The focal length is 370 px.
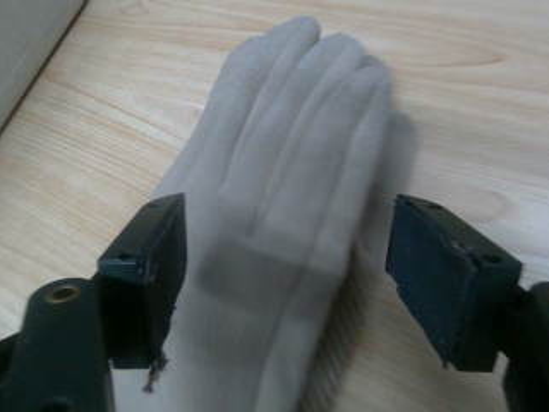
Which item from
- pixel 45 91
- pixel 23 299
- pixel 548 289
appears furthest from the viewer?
pixel 45 91

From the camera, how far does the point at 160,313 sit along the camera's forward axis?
0.253 ft

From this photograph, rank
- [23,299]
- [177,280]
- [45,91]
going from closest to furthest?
[177,280], [23,299], [45,91]

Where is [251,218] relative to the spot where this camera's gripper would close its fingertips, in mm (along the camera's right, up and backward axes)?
(-9, 2, -7)

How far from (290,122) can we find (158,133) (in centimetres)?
8.2

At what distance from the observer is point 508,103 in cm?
15.1

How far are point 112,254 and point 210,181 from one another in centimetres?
7.0

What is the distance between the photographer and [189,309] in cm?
11.2

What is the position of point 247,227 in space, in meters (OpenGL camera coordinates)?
(-0.009, -0.007, -0.118)

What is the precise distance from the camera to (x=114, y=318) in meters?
0.070

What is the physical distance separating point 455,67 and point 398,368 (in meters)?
0.123

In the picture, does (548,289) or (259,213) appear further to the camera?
(259,213)

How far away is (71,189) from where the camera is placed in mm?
186

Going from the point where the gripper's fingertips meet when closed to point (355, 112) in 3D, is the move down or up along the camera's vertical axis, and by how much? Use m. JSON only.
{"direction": "up", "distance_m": 0.038}

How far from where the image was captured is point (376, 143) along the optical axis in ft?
0.407

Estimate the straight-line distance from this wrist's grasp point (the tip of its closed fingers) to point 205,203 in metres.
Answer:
0.032

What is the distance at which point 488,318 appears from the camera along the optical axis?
73mm

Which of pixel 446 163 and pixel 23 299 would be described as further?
pixel 23 299

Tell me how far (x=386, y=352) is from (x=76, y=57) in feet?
0.761

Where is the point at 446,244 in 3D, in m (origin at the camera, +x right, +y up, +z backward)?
(0.035, -0.008, -0.078)

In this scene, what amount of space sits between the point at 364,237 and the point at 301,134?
0.042 metres

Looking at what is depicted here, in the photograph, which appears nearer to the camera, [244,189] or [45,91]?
[244,189]

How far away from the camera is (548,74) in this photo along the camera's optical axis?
15.2 centimetres

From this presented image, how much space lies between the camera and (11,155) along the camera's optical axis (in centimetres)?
20.4

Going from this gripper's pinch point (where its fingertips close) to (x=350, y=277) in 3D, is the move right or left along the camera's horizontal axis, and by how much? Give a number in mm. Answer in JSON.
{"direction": "right", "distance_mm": 26}

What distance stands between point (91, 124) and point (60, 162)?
0.086 ft

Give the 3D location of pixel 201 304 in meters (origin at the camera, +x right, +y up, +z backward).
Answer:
(-0.022, -0.030, -0.111)
